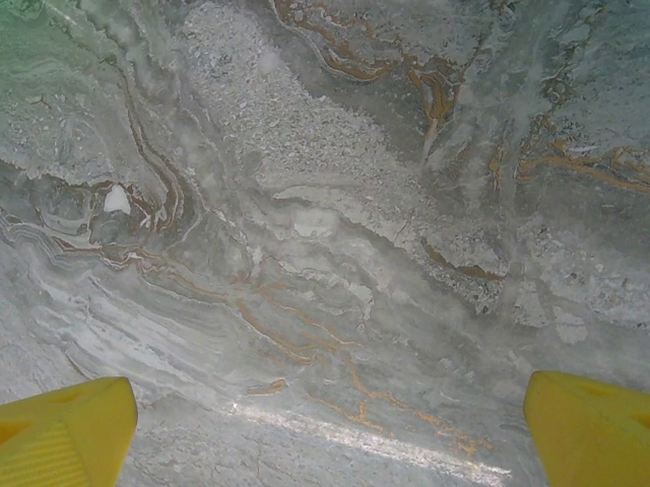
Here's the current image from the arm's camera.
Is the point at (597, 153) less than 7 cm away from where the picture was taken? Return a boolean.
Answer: false
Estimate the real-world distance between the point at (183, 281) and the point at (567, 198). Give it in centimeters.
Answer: 20.1 cm
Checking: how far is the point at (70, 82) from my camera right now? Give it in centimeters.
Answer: 26.2 cm
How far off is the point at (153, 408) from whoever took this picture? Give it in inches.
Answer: 9.3 in
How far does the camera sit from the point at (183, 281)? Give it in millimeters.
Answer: 230 mm
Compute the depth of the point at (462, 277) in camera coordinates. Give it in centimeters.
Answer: 18.2 cm
